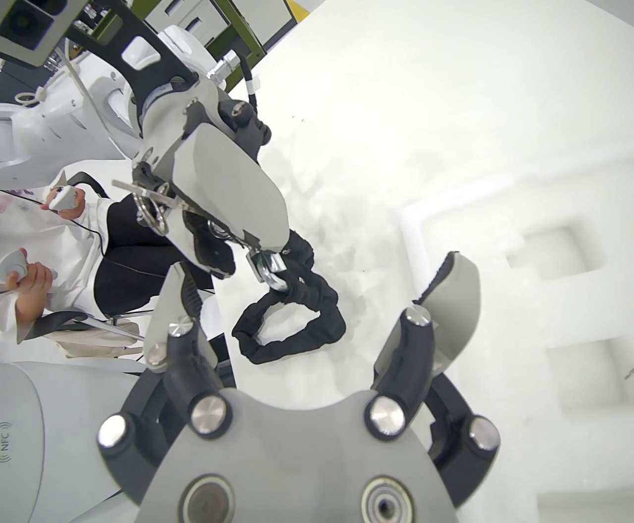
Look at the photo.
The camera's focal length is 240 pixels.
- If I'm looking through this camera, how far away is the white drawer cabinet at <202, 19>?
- Around 131.4 centimeters.
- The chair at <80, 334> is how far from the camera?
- Around 83.3 centimeters.
